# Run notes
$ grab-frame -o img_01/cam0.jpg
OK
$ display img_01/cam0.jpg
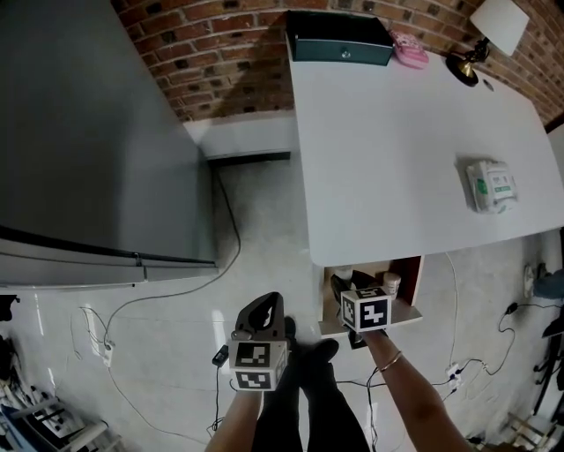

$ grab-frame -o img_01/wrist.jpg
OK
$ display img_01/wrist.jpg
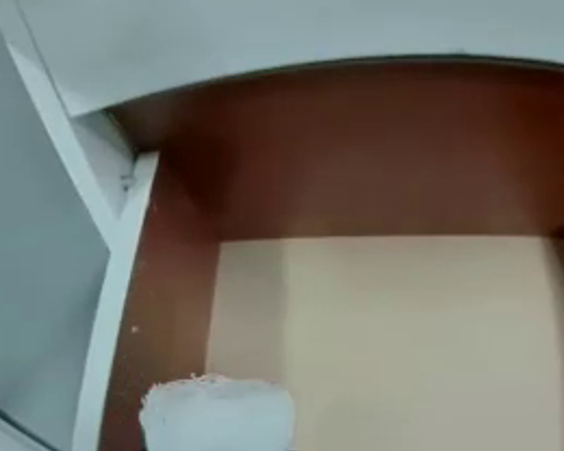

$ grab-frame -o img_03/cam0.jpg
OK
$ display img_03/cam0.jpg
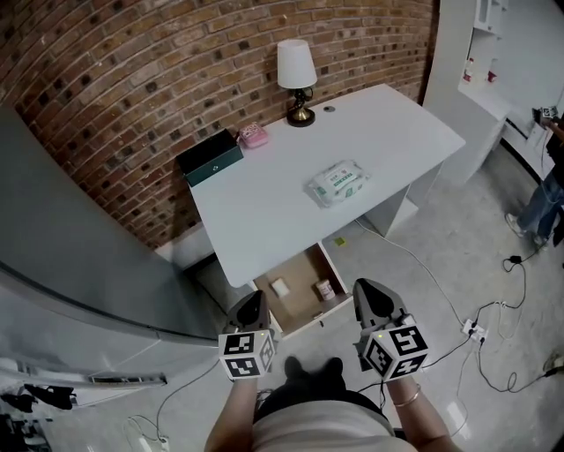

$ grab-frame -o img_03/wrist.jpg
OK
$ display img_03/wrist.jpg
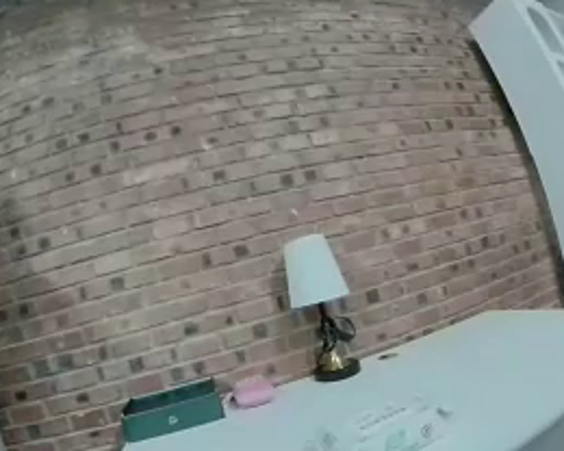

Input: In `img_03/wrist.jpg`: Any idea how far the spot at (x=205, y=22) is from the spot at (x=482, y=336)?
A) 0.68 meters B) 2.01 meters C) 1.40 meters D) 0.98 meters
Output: C)
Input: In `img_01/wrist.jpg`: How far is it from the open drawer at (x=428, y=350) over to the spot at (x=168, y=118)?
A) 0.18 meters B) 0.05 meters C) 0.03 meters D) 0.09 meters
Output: A)
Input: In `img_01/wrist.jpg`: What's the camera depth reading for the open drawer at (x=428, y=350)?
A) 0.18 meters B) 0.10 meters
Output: A)
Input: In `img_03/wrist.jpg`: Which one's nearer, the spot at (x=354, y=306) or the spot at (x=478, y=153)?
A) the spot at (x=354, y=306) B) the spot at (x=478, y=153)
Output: A)
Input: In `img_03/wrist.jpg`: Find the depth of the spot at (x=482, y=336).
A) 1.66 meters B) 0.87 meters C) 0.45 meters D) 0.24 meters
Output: B)
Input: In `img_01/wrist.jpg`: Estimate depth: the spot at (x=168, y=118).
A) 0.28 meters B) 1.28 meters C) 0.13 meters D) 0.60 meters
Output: C)
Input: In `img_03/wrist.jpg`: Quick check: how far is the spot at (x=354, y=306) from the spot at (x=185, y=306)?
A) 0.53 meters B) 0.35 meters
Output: A)
